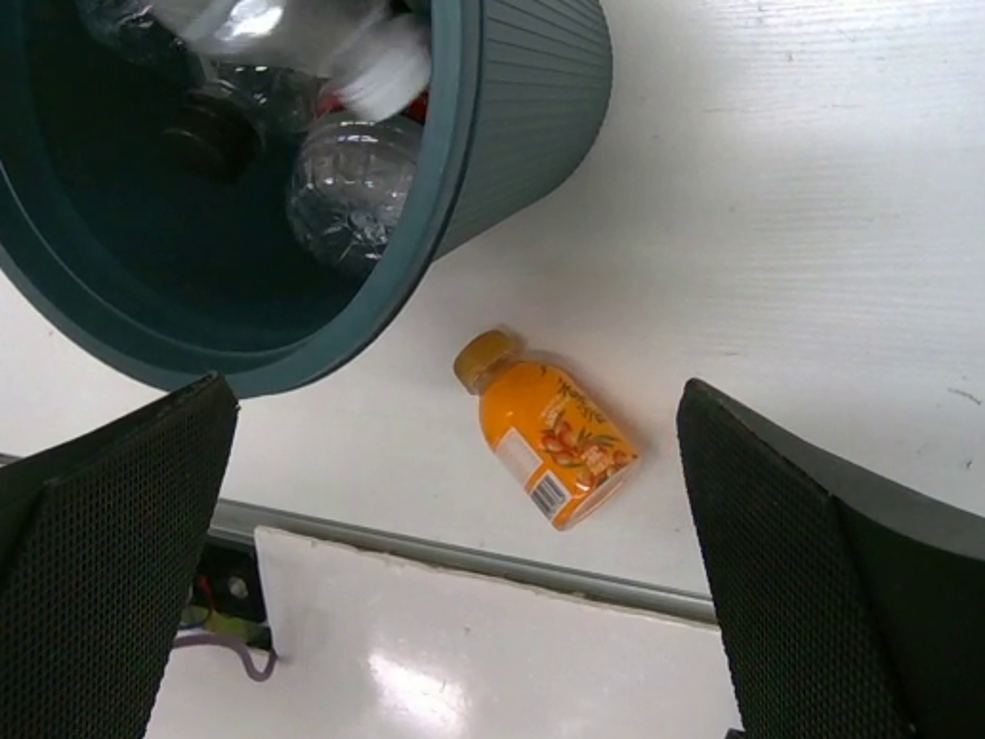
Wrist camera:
> Gripper needs to go left or right to reach the bin at [514, 50]? Answer in a sentence.
Relative to my fingers, the bin at [514, 50] is on my right.
> how far ahead along the gripper direction is the bin at [514, 50]
Answer in a sentence.
In the pointing direction, the distance still to close between the jaws and the bin at [514, 50] is 0.140 m.
> Is the separation between the metal rail at [449, 560] and the tool tip below 0.3 m? (yes/no)
no
> Sideways move to line up with the orange bottle at [552, 442], please. Answer in a sentence.
The lateral offset of the orange bottle at [552, 442] from the gripper fingertips is 0.042 m right.
